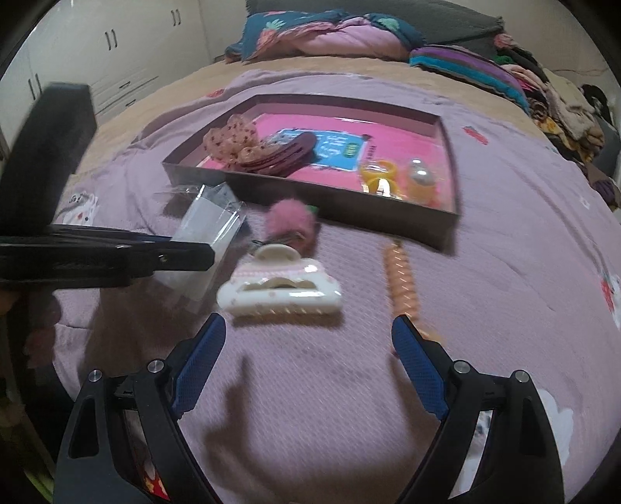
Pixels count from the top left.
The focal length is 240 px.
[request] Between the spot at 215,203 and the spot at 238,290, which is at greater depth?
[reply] the spot at 215,203
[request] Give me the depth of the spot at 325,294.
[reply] 0.137 m
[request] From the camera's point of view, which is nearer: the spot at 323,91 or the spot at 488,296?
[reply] the spot at 488,296
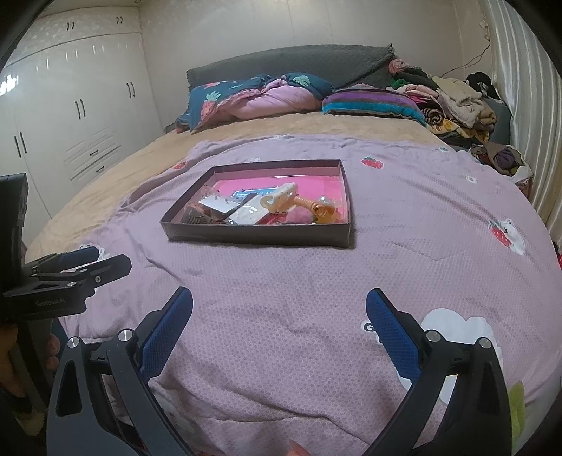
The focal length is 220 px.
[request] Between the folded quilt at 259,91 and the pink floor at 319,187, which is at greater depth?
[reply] the folded quilt
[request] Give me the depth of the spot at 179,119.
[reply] 1.407 m
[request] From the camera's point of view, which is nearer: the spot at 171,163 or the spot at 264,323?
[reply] the spot at 264,323
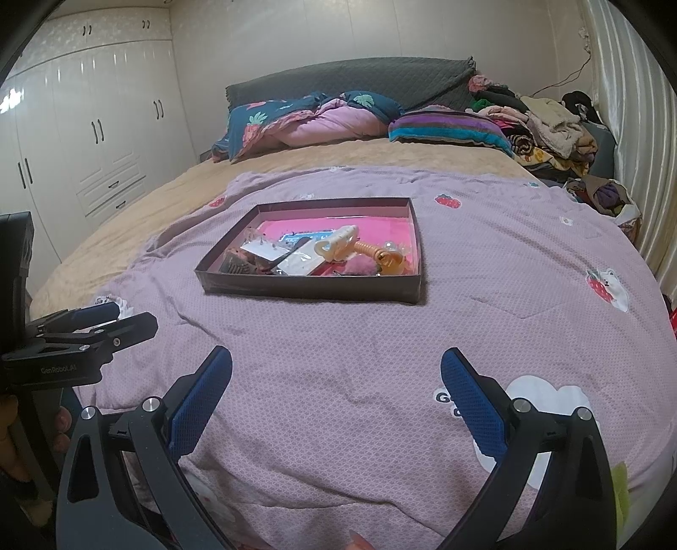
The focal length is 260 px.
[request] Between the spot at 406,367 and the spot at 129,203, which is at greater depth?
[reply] the spot at 129,203
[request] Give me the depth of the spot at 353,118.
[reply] 1.185 m
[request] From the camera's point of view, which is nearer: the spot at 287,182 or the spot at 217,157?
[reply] the spot at 287,182
